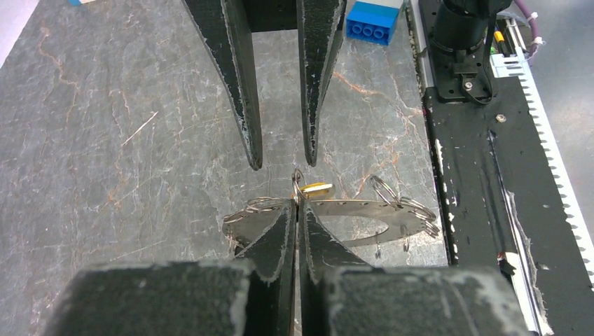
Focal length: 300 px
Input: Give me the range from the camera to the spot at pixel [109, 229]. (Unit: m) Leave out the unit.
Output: 0.372
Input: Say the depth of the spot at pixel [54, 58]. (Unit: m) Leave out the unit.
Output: 0.525
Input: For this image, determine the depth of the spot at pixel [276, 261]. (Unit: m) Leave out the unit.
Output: 0.077
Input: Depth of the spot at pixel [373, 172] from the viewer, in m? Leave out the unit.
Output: 0.355
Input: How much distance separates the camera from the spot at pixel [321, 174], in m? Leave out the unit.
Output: 0.362
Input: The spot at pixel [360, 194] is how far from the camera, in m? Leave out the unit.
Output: 0.346
